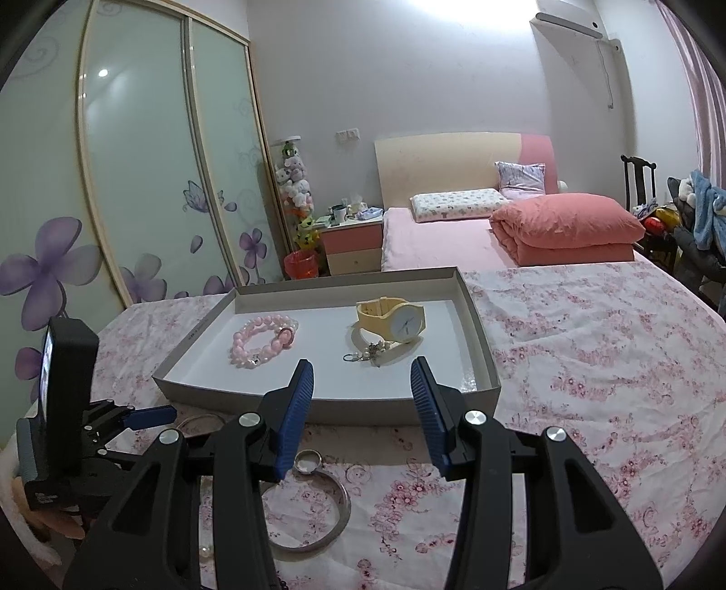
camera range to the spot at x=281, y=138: 1.99 meters.
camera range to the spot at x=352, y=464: 0.17 meters.
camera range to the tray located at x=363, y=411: 0.19 meters.
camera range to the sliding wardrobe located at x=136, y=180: 0.85 meters.
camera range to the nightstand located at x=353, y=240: 1.97 meters.
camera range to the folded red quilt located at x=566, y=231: 0.88 meters.
